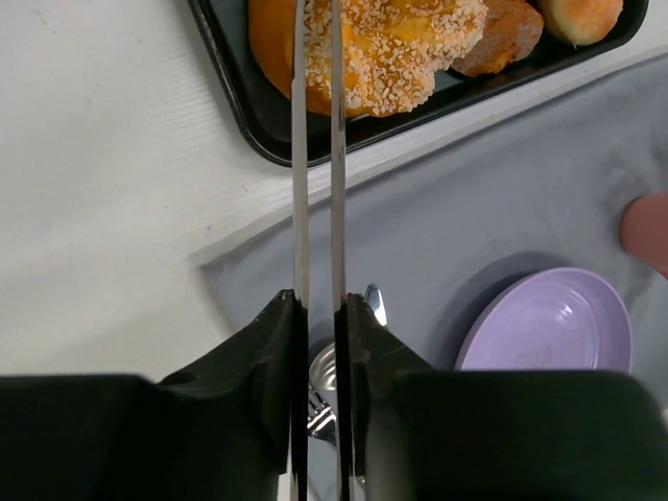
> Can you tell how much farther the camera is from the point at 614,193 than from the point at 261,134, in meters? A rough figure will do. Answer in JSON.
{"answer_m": 0.12}
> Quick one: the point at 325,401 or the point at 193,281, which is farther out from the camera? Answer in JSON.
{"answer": "point at 325,401"}
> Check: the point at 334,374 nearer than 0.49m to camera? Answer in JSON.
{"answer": true}
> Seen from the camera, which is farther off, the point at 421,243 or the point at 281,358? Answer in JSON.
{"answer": "point at 421,243"}
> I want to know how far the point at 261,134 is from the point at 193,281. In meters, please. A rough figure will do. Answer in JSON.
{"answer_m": 0.10}
